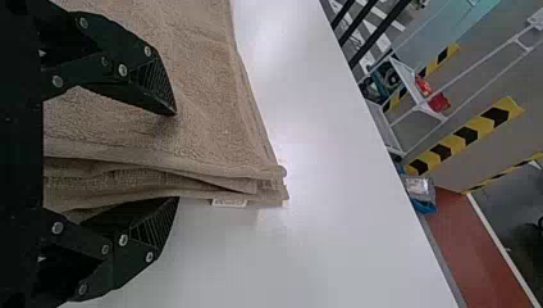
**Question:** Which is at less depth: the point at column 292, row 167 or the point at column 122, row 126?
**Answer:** the point at column 122, row 126

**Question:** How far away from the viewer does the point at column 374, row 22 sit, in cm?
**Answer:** ~511.9 centimetres

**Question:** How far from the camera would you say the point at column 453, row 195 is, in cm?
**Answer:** ~239.0 centimetres

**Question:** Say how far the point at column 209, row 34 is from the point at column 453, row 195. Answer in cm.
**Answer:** ~269.1 centimetres

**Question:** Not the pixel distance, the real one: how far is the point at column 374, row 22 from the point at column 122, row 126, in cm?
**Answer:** ~582.3 centimetres

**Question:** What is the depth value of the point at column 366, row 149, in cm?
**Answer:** ~37.3 centimetres

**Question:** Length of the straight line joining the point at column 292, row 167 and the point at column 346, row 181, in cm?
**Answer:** ~7.0 centimetres

